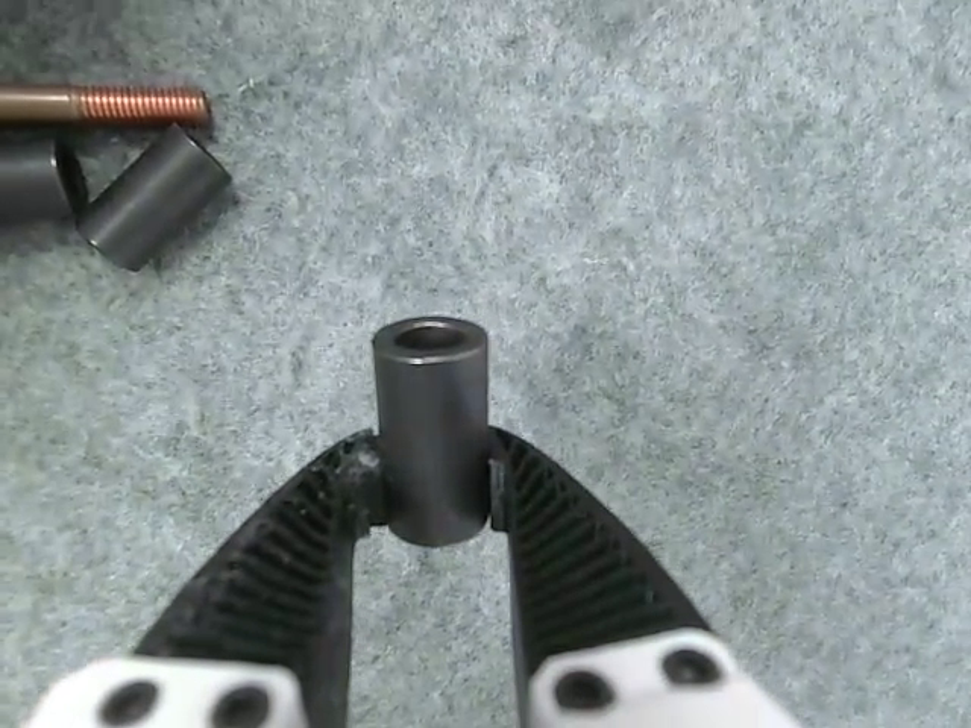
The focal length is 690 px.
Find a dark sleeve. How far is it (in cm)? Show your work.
Pixel: (433, 433)
Opposite edges: (429, 316), (437, 546)
Size in the image = sqrt((437 - 429)^2 + (546 - 316)^2) = 230 px
Actual size: about 4.0 cm
Depth = focal length * actual size / size in the image = 690 * 4.0 / 230 = 12.0 cm
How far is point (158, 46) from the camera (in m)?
0.17
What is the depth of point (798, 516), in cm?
23.9
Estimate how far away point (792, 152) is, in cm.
21.6
